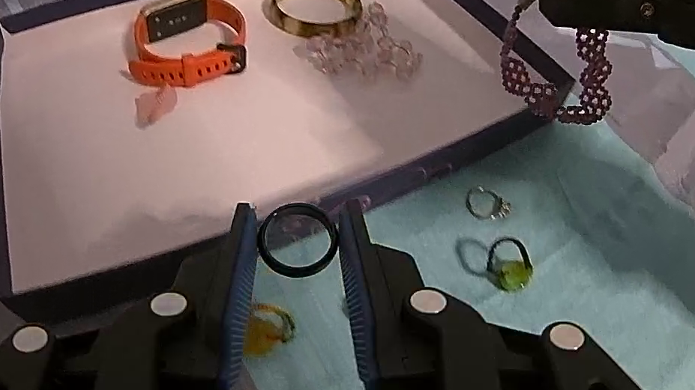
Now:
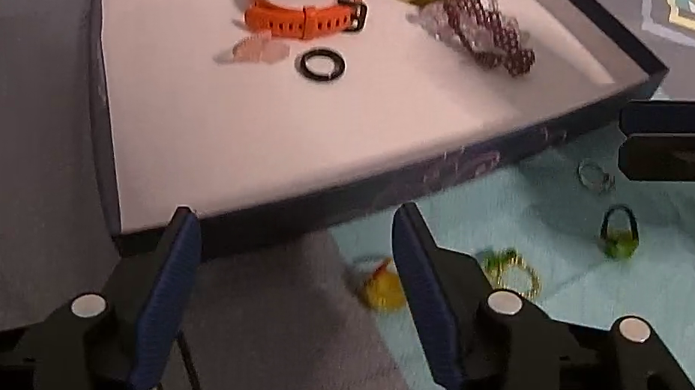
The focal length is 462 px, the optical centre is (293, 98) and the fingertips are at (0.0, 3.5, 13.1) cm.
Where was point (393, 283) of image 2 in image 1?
[257, 331]
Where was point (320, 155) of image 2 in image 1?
[196, 206]
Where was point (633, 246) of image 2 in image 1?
[527, 275]
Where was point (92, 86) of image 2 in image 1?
out of view
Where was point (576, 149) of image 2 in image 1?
[468, 177]
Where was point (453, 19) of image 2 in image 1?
[342, 48]
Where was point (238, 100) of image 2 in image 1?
[122, 154]
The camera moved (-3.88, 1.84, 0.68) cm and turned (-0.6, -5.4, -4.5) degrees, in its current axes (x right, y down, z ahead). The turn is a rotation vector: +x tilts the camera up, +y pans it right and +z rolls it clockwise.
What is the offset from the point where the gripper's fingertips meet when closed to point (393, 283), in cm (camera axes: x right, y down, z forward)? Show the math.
Same point in image 1: (257, 331)
Lens distortion: too large to triangulate
Depth ≈ 14.6 cm
Right of the camera ≈ 3.4 cm
Down from the camera ≈ 6.3 cm
From the fingertips = (right, down, depth) - fingertips = (3.4, 6.3, 14.6) - (0.0, 3.5, 13.1) = (3.4, 2.8, 1.5) cm
Between the fingers? no
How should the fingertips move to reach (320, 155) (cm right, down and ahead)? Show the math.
Same point in image 1: (196, 206)
Lens distortion: small
Corrected for the turn = (196, 206) rotated by (0.6, 5.4, 4.5) degrees = (233, 193)
Shift in x = 233 - 320 = -87 px
Pixels from centre = 233 - 293 = -60 px
Depth = (focal length * move right - pixels from centre * move ahead) / shift = (462 * (-3.88) - (-60) * 0.68) / (-87) = (-1792.56 - (-40.8)) / (-87) = -1751.76 / (-87) = 20.1 cm
Right of the camera = (x - centre x) * depth / focal length = (320 - 293) * 20.1 / 462 = 1.2 cm
Down from the camera = (y - centre y) * depth / focal length = (155 - 98) * 20.1 / 462 = 2.5 cm
From the fingertips = (right, down, depth) - fingertips = (1.2, 2.5, 20.1) - (0.0, 3.5, 13.1) = (1.2, -1.0, 7.0) cm
Between the fingers? no
